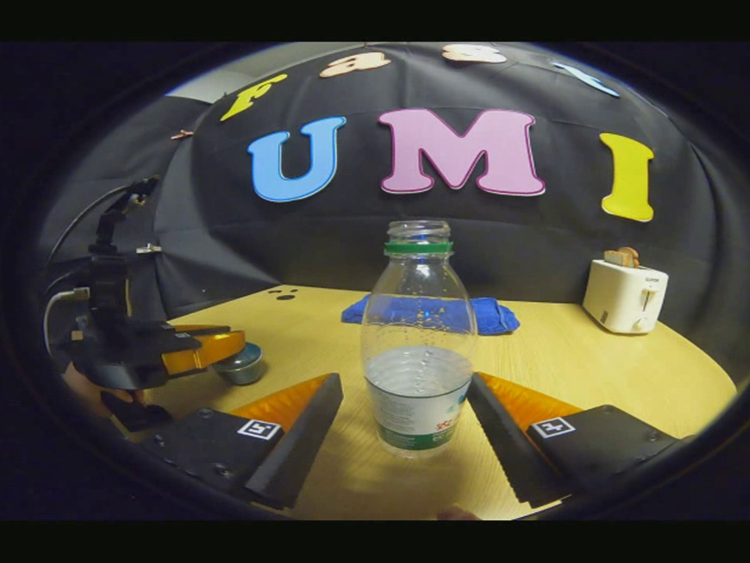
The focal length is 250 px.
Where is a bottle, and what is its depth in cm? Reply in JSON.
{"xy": [418, 325], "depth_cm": 11.3}
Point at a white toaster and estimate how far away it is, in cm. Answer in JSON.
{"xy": [616, 299], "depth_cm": 35.5}
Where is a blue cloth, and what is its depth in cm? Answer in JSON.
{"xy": [498, 321], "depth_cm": 44.4}
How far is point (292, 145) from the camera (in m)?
0.522
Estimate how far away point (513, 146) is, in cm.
44.7
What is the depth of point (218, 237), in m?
0.683
